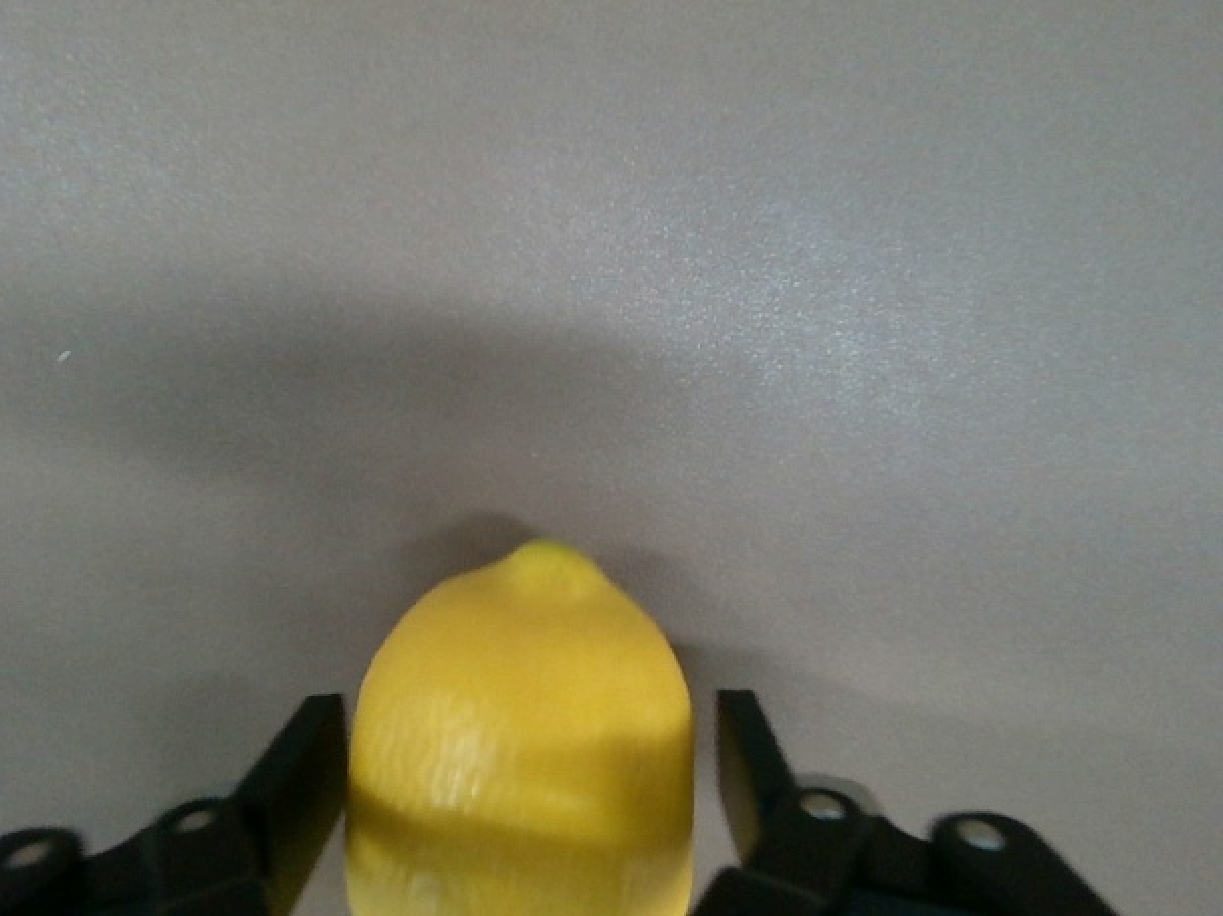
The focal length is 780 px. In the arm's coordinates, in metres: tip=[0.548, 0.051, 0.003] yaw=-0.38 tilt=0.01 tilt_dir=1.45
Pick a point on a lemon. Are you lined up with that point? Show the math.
Lemon: at (523, 747)
Going straight down, the gripper lands at: (530, 719)
Gap right in the picture: about 0.001 m
Gap up in the picture: about 0.016 m, ignoring height (the point only appears below the landing spot because of the viewpoint)
Picture right, in the arm's axes = (cos(yaw), sin(yaw)) = (cos(-0.38), sin(-0.38)) = (0.929, -0.371)
Picture up, in the arm's axes = (-sin(yaw), cos(yaw)) = (0.371, 0.929)
Move = gap right * picture right + gap up * picture up = 0.001 * (0.929, -0.371) + 0.016 * (0.371, 0.929) = (0.007, 0.014) m
New position = tip + move = (0.548, 0.051) + (0.007, 0.014) = (0.555, 0.065) m
Length of the move = sqrt(0.007^2 + 0.014^2) = 0.016 m
Lined up (within 0.02 m)? 0.016 < 0.02, so yes
